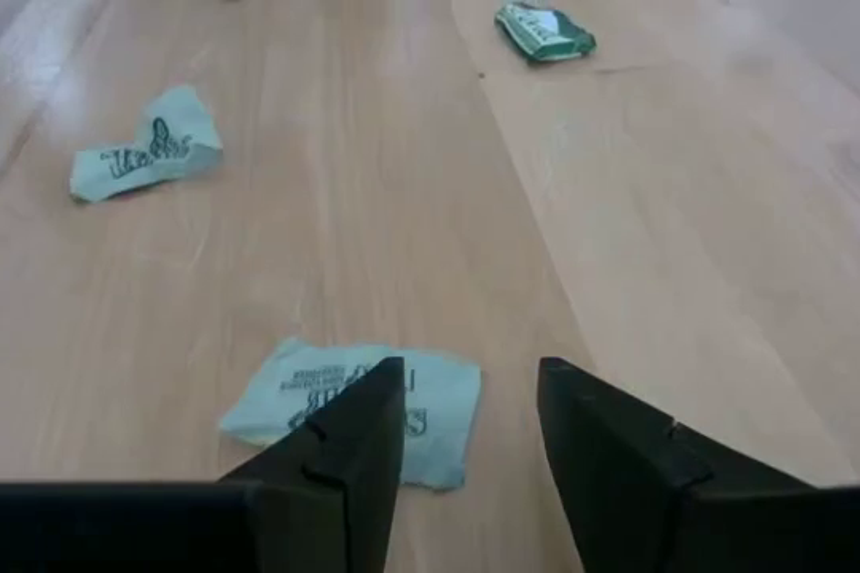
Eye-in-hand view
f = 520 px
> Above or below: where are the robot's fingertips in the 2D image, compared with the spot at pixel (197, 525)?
above
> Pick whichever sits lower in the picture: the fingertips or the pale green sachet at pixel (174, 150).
the fingertips
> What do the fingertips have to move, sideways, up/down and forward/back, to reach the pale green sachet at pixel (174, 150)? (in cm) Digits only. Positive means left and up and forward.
[+10.1, +3.8, +9.7]
